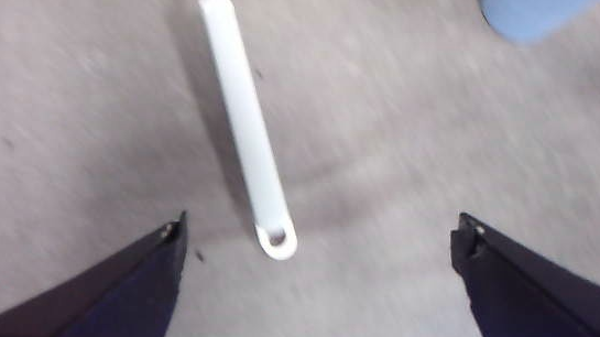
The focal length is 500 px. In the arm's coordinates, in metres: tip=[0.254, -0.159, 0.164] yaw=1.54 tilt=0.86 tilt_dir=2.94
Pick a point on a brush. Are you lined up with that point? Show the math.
Brush: at (238, 76)
Spot straight below the gripper: (268, 314)
Error right in the picture: about -0.026 m
Error up in the picture: about 0.128 m
Picture right, in the arm's axes = (cos(yaw), sin(yaw)) = (cos(1.54), sin(1.54)) = (0.031, 1.000)
Picture up, in the arm's axes = (-sin(yaw), cos(yaw)) = (-1.000, 0.031)
Move = error right * picture right + error up * picture up = -0.026 * (0.031, 1.000) + 0.128 * (-1.000, 0.031) = (-0.129, -0.022) m
New position = tip + move = (0.254, -0.159) + (-0.129, -0.022) = (0.125, -0.181) m
Length of the move = sqrt((-0.129)^2 + (-0.022)^2) = 0.131 m
Lined up (within 0.02 m)? 0.131 >= 0.02, so no
